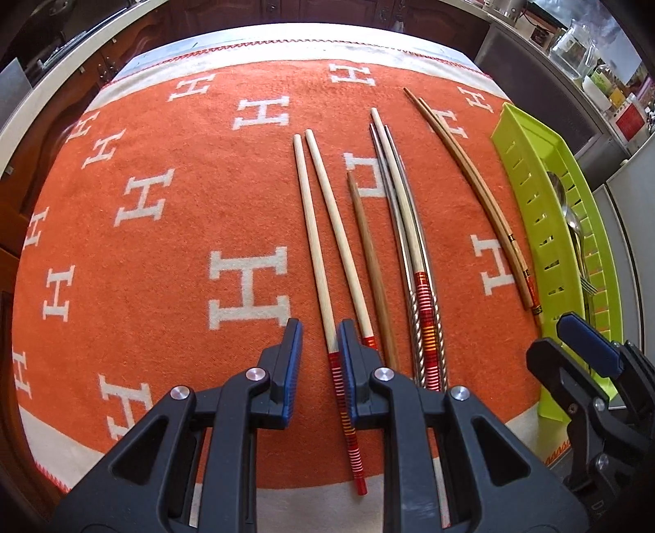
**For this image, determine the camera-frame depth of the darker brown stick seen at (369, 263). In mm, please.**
Roughly 143 millimeters.

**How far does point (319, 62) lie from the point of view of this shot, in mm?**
Roughly 228 millimeters.

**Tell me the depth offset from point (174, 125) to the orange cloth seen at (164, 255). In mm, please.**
Roughly -41 millimeters.

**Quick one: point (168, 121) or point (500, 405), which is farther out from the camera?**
Point (168, 121).

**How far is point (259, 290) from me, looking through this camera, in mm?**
Roughly 136 millimeters.

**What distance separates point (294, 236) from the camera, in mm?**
Roughly 149 millimeters.

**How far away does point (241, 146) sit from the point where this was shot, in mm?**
Roughly 171 millimeters.

